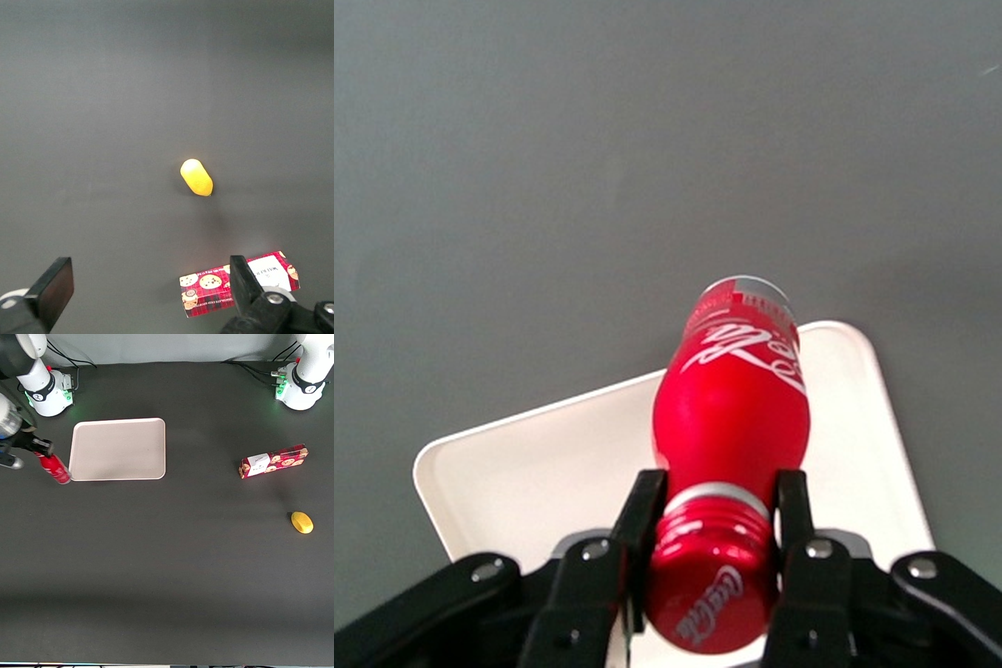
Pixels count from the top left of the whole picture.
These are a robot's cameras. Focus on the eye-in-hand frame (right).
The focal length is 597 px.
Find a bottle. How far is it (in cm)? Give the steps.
Location: (731, 408)
Edges: (660, 465), (799, 466)
Span in the image = √((799 − 660)² + (466 − 465)²) = 139 px
Real span ≈ 3.9 cm
Depth = focal length × real span / span in the image = 597 × 3.9 / 139 = 16.8 cm
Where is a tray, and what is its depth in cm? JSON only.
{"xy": [545, 470], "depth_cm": 48.2}
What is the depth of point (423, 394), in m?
0.470
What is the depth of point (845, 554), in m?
0.106
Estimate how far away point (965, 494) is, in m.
0.482
